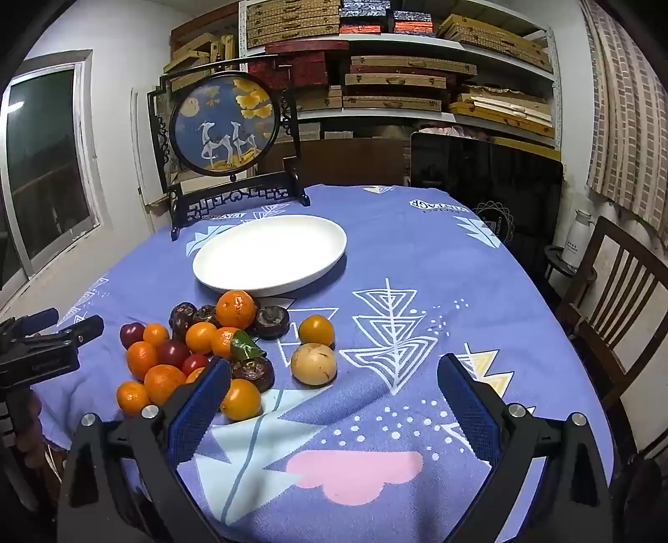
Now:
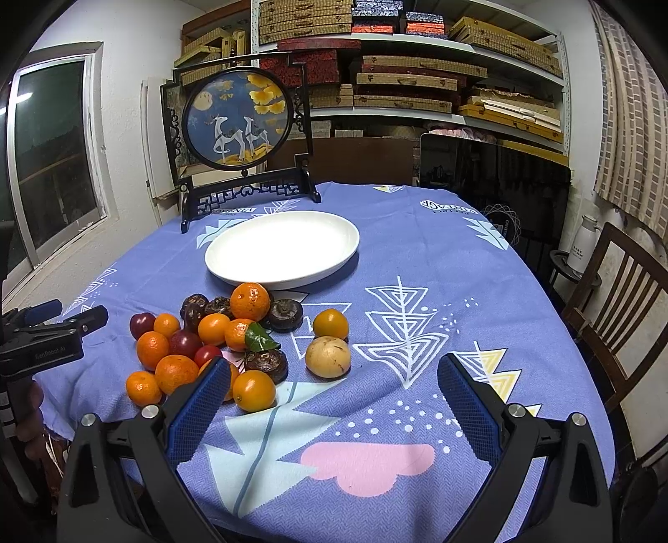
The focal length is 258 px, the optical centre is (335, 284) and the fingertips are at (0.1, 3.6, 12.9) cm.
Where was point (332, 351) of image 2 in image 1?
[316, 358]
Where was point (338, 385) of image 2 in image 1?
[324, 392]
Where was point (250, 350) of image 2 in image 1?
[236, 358]
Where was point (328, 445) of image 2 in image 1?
[314, 453]
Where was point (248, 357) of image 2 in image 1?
[234, 366]
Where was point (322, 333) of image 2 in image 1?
[308, 340]
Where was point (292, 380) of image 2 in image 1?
[279, 387]
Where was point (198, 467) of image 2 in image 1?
[189, 473]
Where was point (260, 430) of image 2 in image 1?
[246, 439]
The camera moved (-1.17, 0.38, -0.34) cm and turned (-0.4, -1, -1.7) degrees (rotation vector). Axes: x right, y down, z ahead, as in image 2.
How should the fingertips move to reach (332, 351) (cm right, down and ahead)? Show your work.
In image 1: (316, 358)
Lens distortion: small
With the camera's turn undone = (316, 358) rotated by (0.4, 1, 1.7) degrees = (318, 355)
Disparity in x = 318 - 332 = -14 px
Pixels from centre = 318 - 335 = -17 px
Depth = (focal length · move right - pixels from centre · move ahead) / disparity = (258 · (-1.17) - (-17) · (-0.34)) / (-14) = (-301.86 - 5.78) / (-14) = -307.64 / (-14) = 22.0 cm
Right of the camera ≈ -0.3 cm
Down from the camera ≈ 5.9 cm
From the fingertips = (right, down, depth) - fingertips = (-0.3, 5.9, 22.0) - (0.1, 3.6, 12.9) = (-0.4, 2.3, 9.1) cm
Would closing now pinch that exact spot? no
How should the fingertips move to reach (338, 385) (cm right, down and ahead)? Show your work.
In image 1: (324, 392)
Lens distortion: too large to triangulate
Depth by eye ≈ 21.1 cm
Right of the camera ≈ 0.3 cm
Down from the camera ≈ 8.7 cm
From the fingertips = (right, down, depth) - fingertips = (0.3, 8.7, 21.1) - (0.1, 3.6, 12.9) = (0.2, 5.1, 8.2) cm
Would closing now pinch that exact spot? no
